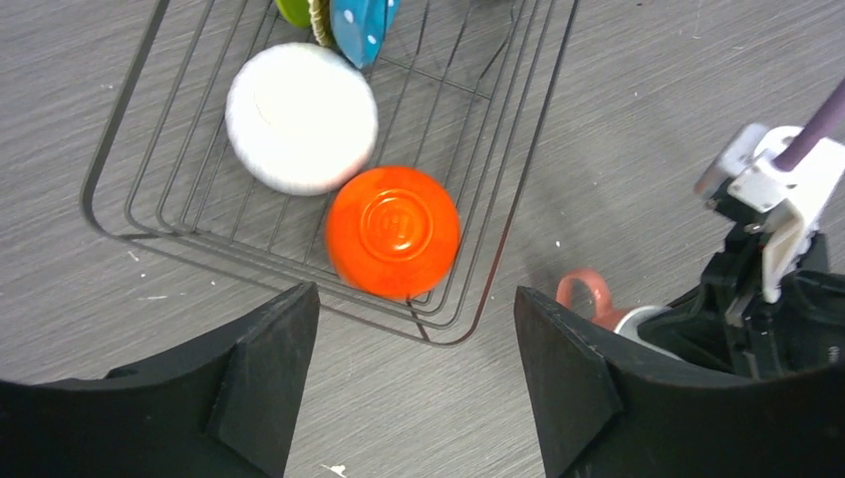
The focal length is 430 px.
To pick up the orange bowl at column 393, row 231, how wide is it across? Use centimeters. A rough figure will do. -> Approximately 10 centimeters
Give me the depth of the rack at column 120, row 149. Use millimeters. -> Approximately 356 millimeters
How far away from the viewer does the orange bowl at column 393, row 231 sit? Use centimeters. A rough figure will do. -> Approximately 30 centimeters
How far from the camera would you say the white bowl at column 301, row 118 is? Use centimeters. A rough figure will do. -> Approximately 29 centimeters
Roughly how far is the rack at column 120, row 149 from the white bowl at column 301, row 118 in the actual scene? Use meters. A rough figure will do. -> Approximately 0.18 meters
